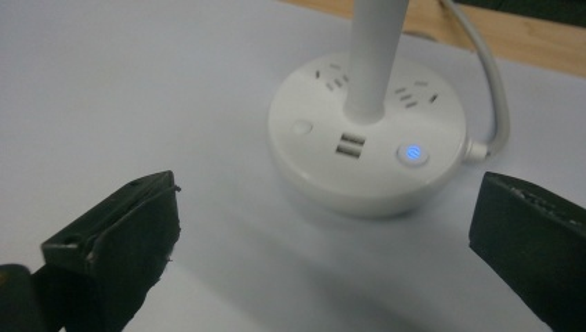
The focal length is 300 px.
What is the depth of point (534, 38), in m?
0.28
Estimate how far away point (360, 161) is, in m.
0.16
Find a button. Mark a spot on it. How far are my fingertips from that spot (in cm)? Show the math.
Where the fingertips would meet: pixel (316, 183), depth ≈ 11.2 cm
Button: pixel (412, 154), depth ≈ 16.0 cm
Forward = object depth - fingertip depth = 16.0 - 11.2 = 4.8 cm
Right of the fingertips ≈ 5.5 cm
Down from the fingertips ≈ -1.3 cm
Total distance = √(forward² + right² + down²) = √(4.8² + 5.5² + (-1.3)²) = 7.4 cm
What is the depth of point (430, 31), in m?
0.30
